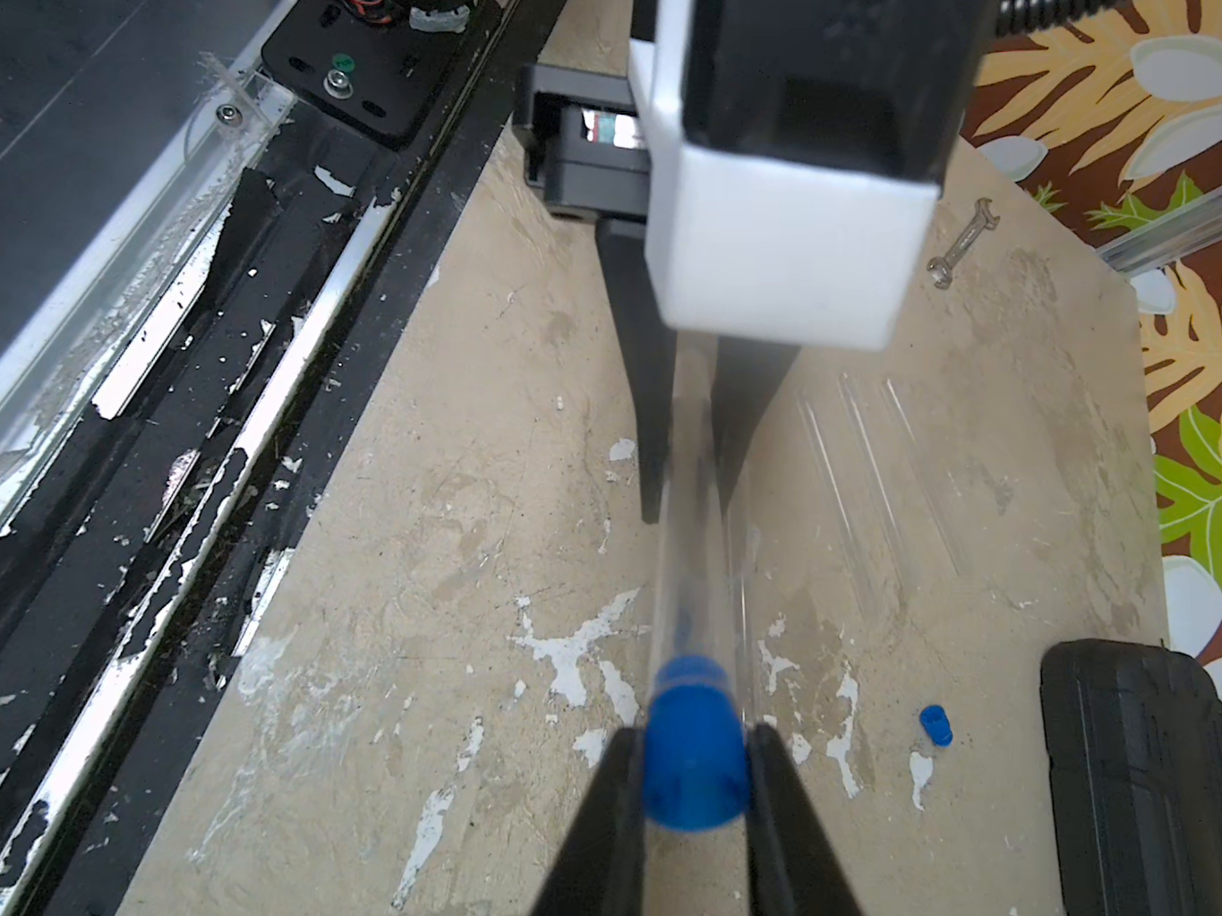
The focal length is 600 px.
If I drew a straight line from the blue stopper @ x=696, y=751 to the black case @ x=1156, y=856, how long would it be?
47 centimetres
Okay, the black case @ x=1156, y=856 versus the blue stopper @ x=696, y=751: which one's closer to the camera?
the blue stopper
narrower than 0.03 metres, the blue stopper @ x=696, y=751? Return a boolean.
true
